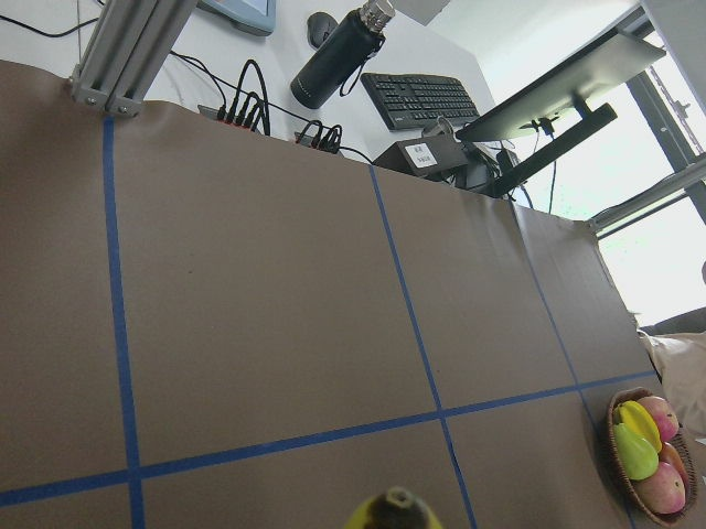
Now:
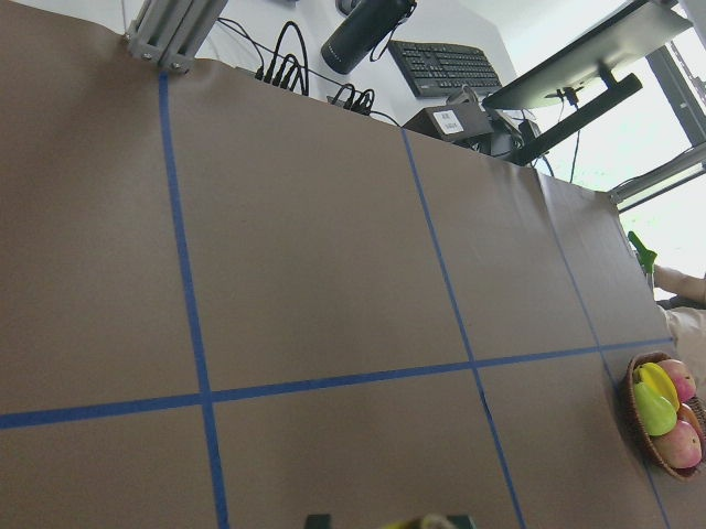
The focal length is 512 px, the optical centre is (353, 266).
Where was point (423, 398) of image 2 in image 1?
[385, 454]
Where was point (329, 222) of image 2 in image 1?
[286, 268]
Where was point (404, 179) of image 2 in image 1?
[369, 218]
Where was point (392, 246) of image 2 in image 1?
[354, 291]
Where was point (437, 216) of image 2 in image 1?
[405, 256]
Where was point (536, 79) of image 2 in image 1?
[510, 111]
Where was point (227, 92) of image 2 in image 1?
[178, 135]
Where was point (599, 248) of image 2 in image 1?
[578, 281]
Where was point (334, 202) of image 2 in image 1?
[292, 247]
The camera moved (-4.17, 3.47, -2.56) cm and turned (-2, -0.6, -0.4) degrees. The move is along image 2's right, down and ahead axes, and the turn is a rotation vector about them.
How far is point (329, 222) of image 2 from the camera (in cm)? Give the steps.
Same point in image 1: (286, 268)
Lens distortion: small
Corrected for the turn = (286, 268) rotated by (2, 0.6, 0.4) degrees = (291, 250)
Parallax in x = 291 − 329 = -38 px
Pixels from centre = 291 − 353 = -62 px
Depth = (focal length × move right − pixels from centre × move ahead) / parallax = (512 × (-4.17) − (-62) × (-2.56)) / (-38) = (-2135.04 − 158.72) / (-38) = -2293.76 / (-38) = 60.4 cm
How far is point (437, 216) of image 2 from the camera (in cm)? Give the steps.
Same point in image 1: (405, 256)
Lens distortion: small
Corrected for the turn = (405, 256) rotated by (2, 0.6, 0.4) degrees = (411, 238)
Parallax in x = 411 − 437 = -26 px
Pixels from centre = 411 − 353 = 58 px
Depth = (focal length × move right − pixels from centre × move ahead) / parallax = (512 × (-4.17) − 58 × (-2.56)) / (-26) = (-2135.04 − (-148.48)) / (-26) = -1986.56 / (-26) = 76.4 cm
